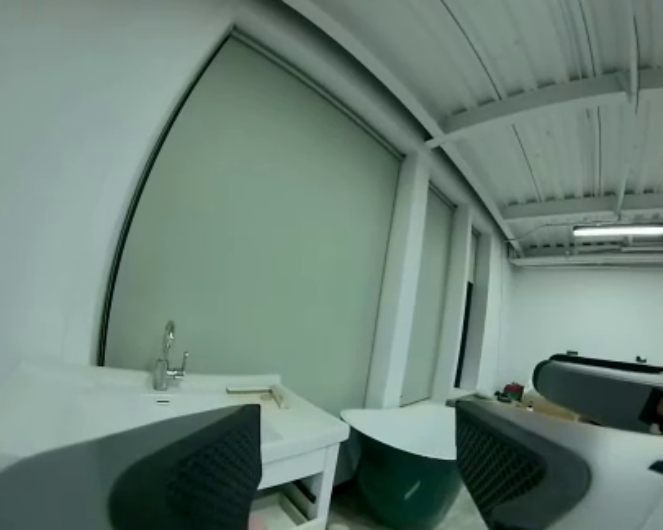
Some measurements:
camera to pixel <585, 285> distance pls Approximately 2.62 meters.
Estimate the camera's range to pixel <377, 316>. Roughly 1.69 meters.
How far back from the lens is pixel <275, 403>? Roughly 0.87 meters.
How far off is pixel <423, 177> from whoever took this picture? That's 1.84 meters.
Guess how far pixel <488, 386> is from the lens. Depth: 2.77 meters.
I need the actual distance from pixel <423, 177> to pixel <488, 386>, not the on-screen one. Straight line: 2.96 meters.
